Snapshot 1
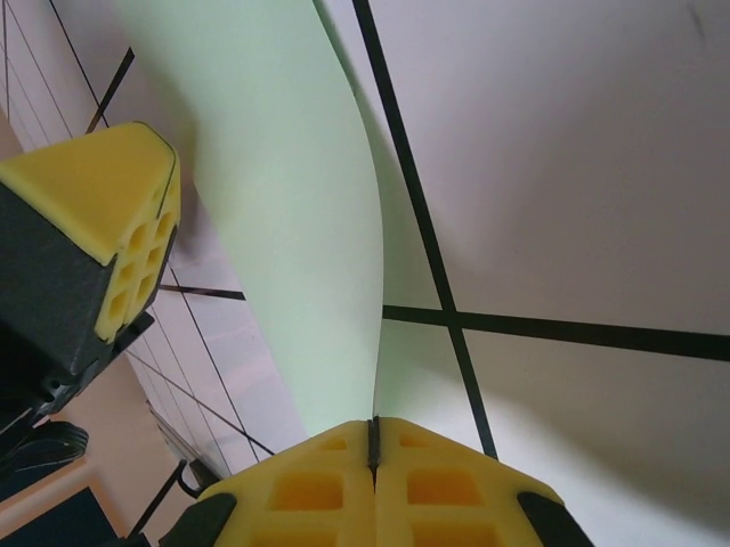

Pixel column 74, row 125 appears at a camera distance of twenty-eight centimetres.
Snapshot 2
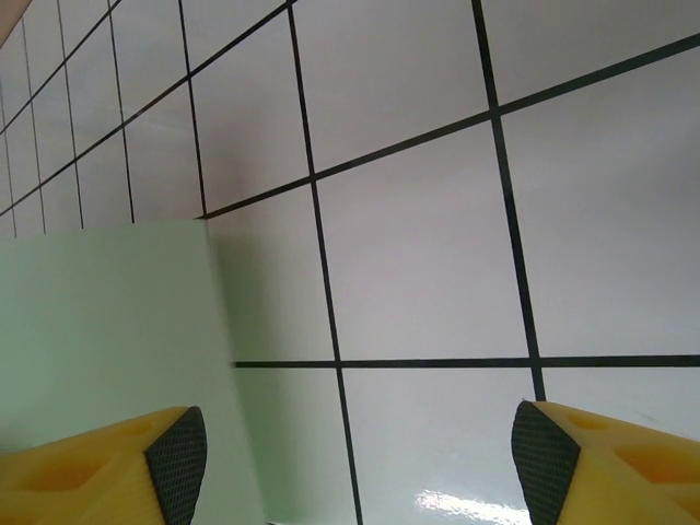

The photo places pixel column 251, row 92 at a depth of twenty-six centimetres.
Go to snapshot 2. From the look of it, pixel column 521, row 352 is seventeen centimetres from the camera.
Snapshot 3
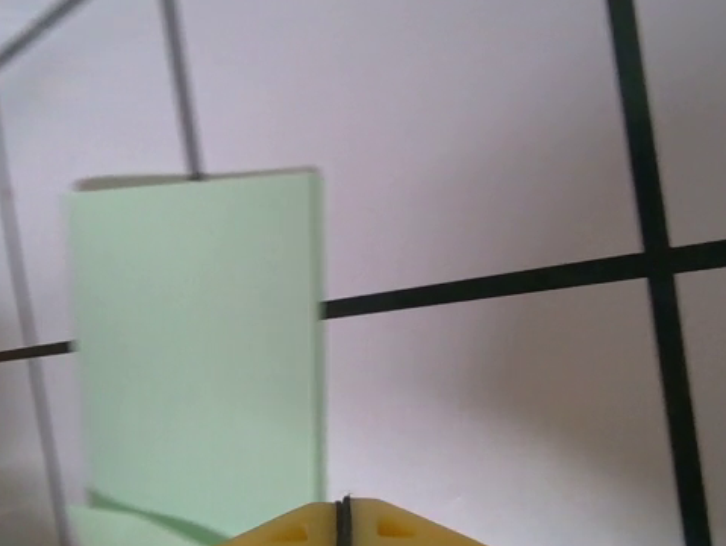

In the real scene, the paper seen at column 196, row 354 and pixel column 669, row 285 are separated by eleven centimetres, point to point.
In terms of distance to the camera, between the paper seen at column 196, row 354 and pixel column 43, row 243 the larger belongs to pixel column 43, row 243.
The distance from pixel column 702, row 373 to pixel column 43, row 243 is nineteen centimetres.
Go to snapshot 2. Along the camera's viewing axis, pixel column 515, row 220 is seventeen centimetres out.
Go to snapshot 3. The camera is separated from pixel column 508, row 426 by eleven centimetres.
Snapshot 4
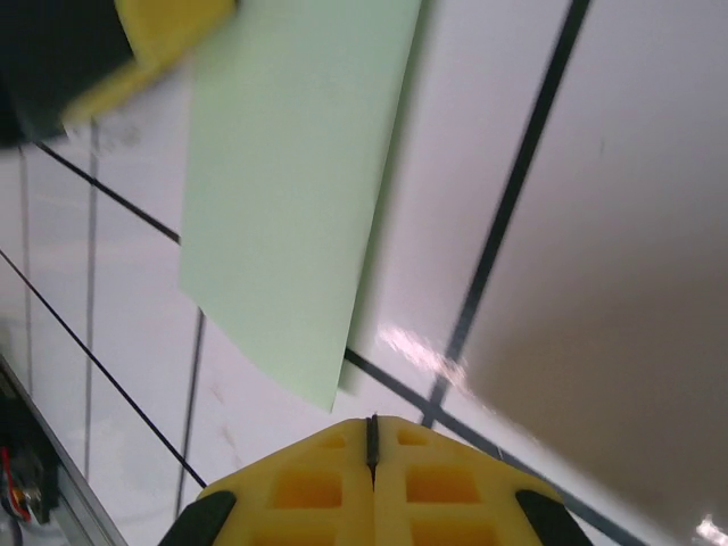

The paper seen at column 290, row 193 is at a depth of thirteen centimetres.
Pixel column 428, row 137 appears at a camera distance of ten centimetres.
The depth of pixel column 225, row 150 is fifteen centimetres.
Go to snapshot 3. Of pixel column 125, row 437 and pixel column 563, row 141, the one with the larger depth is pixel column 125, row 437.
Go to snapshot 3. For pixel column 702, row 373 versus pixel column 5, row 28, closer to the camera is pixel column 702, row 373.
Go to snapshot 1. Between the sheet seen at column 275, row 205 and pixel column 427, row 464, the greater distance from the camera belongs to the sheet seen at column 275, row 205.
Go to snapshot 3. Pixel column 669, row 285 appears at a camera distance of nine centimetres.
